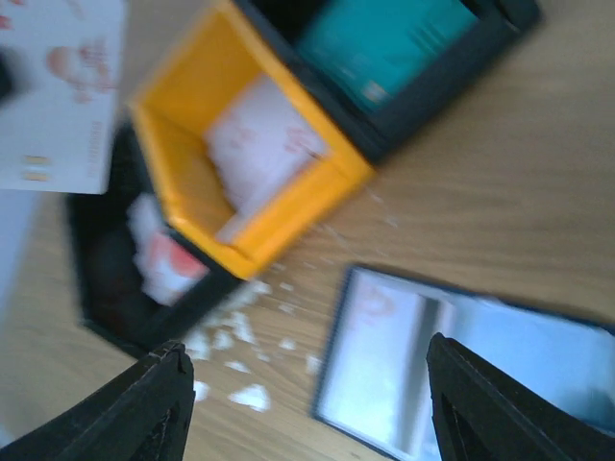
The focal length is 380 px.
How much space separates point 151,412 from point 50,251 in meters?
0.548

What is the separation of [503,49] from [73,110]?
0.717 feet

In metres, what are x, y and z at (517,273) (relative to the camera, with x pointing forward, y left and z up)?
(0.204, -0.114, -0.022)

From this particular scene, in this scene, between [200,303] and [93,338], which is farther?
[93,338]

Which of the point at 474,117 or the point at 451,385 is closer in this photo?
the point at 451,385

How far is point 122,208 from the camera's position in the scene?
388mm

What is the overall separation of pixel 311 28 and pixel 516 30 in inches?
6.34

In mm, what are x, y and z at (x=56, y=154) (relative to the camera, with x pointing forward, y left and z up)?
(159, 108, 33)

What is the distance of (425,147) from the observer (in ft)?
0.819

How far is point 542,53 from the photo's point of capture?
222 millimetres

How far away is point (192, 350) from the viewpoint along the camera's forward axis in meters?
0.324

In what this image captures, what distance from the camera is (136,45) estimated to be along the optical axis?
0.513 m

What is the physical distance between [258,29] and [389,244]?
0.546 feet

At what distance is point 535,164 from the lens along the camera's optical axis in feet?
0.691

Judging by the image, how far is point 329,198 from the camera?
243 millimetres

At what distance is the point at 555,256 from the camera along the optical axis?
0.196m

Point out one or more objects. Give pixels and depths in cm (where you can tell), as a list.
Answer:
- navy-blue folding card holder (538, 357): 18.0 cm
- red blotch (186, 260)

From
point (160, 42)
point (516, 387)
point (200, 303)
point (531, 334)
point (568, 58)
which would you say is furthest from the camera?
point (160, 42)
